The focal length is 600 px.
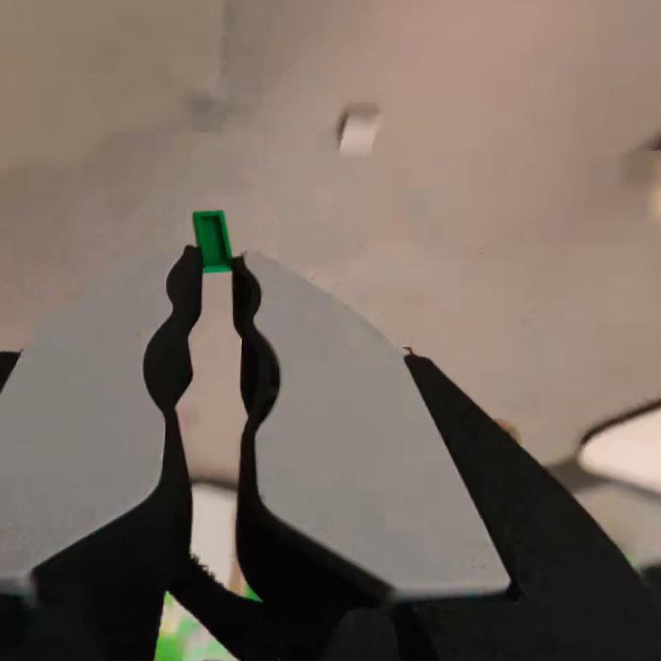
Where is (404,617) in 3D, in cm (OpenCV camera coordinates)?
(0.7, 2.9, 6.5)

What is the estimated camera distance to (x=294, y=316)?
0.341ft

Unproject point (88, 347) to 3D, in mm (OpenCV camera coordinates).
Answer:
(-39, 3, 90)

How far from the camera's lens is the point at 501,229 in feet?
0.603

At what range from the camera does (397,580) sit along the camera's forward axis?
0.067 metres

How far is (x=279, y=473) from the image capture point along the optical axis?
0.250 feet

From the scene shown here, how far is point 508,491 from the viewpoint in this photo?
80mm

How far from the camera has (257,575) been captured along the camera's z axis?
7.5cm

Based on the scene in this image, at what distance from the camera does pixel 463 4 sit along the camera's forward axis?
0.128 metres

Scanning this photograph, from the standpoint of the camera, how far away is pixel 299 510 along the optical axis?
0.237ft

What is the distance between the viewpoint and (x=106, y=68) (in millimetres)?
129
